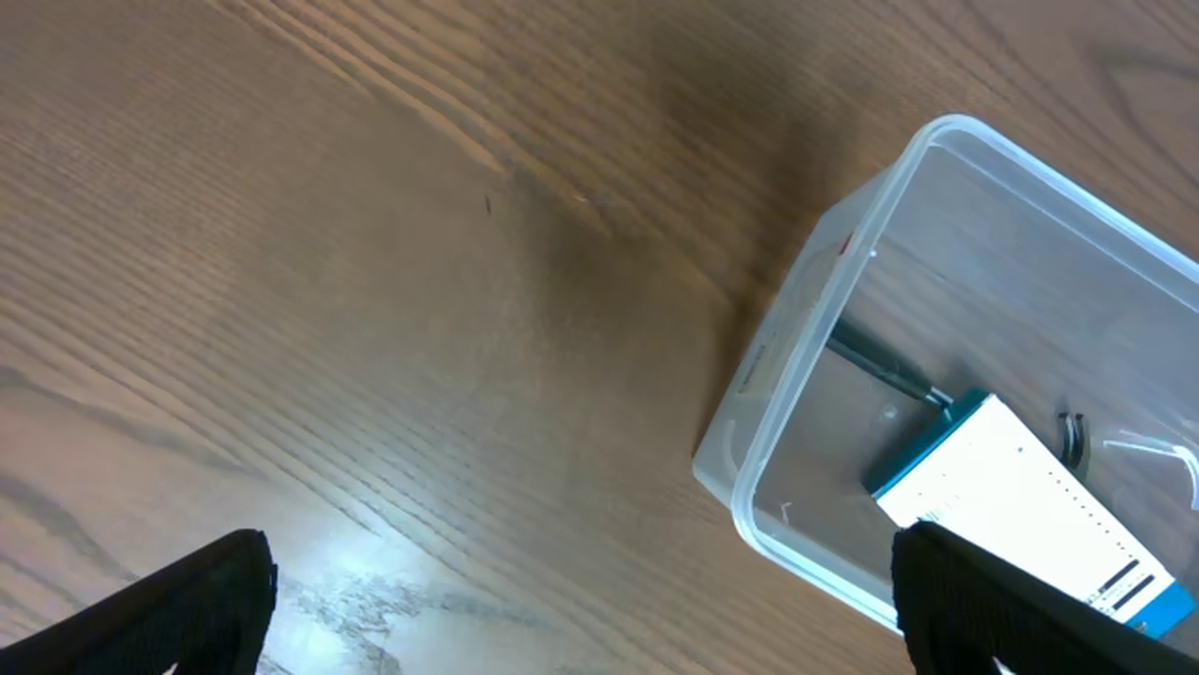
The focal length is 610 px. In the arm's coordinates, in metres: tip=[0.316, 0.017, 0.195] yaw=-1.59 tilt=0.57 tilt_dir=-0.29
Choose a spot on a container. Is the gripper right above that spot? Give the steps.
Container: pixel (971, 259)
Spot straight below the gripper: (531, 444)
Error right in the image ≈ 0.244 m
Error up in the image ≈ 0.103 m
Image right, in the arm's axes = (cos(yaw), sin(yaw)) = (cos(-1.59), sin(-1.59)) = (-0.019, -1.000)
Image up, in the arm's axes = (-sin(yaw), cos(yaw)) = (1.000, -0.019)
Move = error right × image right + error up × image up = 0.244 × (-0.019, -1.000) + 0.103 × (1.000, -0.019) = (0.098, -0.246) m
Goal = tip + move = (0.316, 0.017) + (0.098, -0.246) = (0.414, -0.229) m
Distance to move = √(0.098² + (-0.246)²) = 0.265 m
Lined up (within 0.02 m)? 0.265 ≥ 0.02, so no
